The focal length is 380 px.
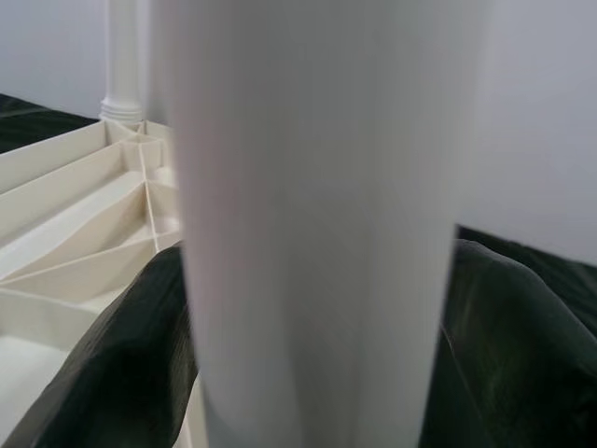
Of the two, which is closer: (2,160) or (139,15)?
(2,160)

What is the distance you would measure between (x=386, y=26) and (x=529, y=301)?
52mm

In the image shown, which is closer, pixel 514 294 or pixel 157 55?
pixel 514 294

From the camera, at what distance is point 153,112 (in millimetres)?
536

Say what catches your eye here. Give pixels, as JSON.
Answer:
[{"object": "leg", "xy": [318, 216]}]

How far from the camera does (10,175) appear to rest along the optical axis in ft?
1.102

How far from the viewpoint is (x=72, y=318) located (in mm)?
203

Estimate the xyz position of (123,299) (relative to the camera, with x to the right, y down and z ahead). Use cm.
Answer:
(-3.0, 1.5, 6.5)

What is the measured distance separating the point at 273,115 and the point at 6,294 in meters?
0.220

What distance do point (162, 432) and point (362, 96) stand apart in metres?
0.062

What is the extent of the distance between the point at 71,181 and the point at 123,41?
23.5 centimetres

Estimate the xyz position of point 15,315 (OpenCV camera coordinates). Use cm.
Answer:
(-15.2, 5.5, 20.1)

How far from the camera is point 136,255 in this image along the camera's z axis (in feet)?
0.857

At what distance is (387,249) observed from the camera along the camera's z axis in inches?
2.47

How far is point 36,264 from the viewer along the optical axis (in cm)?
22.9

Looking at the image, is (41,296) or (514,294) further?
(41,296)

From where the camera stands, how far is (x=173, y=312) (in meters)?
0.063

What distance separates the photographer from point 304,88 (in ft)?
0.181
